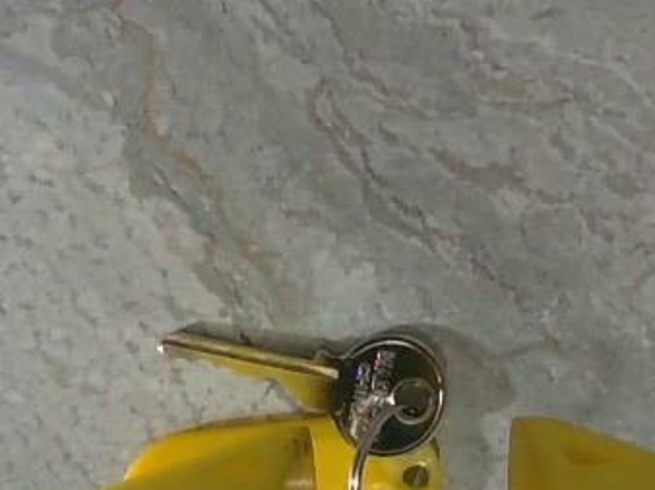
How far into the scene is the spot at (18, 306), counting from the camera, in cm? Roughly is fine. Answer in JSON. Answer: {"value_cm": 11}
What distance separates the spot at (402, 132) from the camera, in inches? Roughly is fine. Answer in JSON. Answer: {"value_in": 4}
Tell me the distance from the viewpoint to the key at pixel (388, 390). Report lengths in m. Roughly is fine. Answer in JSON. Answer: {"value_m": 0.11}
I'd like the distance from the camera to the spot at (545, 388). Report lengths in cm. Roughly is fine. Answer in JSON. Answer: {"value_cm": 12}
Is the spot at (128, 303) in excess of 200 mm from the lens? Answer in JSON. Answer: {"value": false}
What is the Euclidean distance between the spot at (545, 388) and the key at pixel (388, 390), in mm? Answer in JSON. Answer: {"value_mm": 25}
